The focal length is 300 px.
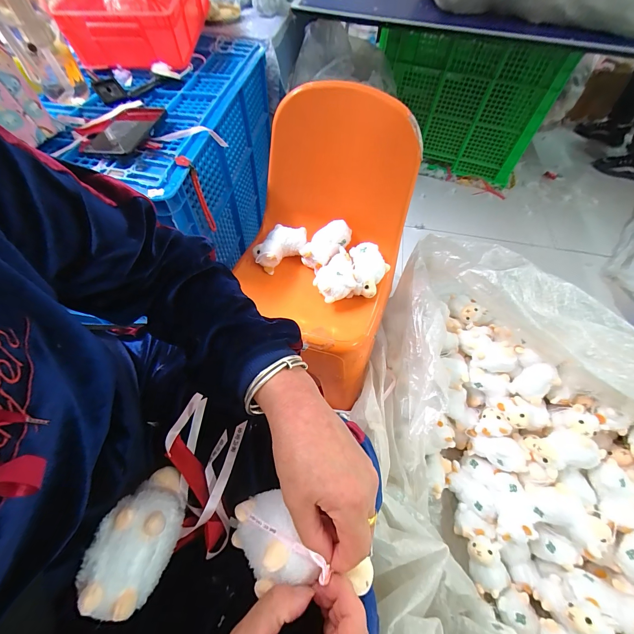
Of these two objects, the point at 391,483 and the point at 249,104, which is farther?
the point at 249,104

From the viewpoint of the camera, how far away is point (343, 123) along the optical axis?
1.873 feet

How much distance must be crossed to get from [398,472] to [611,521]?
15.87 inches

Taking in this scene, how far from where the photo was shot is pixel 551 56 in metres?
0.955

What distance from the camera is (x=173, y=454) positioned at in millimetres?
327

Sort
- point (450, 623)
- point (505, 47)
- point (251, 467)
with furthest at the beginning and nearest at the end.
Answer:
point (505, 47)
point (450, 623)
point (251, 467)

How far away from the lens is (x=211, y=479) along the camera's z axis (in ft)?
1.053

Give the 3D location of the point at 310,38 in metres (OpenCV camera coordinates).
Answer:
(-0.020, -0.847, 0.921)

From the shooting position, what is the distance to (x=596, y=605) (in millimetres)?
508

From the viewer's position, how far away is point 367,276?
2.002 ft

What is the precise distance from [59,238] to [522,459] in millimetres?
806

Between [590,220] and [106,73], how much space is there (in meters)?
1.704

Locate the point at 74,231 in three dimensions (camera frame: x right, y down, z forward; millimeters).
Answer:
(-179, -63, 223)

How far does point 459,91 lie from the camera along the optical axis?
3.820 ft

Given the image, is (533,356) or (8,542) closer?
(8,542)

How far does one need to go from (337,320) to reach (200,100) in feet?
1.683

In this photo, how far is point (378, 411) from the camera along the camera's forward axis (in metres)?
0.601

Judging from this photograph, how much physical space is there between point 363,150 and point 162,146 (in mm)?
380

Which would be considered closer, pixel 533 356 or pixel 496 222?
pixel 533 356

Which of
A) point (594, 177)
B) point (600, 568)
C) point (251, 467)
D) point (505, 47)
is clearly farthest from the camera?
point (594, 177)

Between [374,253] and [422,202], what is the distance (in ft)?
2.683

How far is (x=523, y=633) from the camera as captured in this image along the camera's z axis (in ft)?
1.826

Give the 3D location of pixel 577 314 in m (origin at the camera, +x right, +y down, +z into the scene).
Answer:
(0.593, -0.007, 0.687)
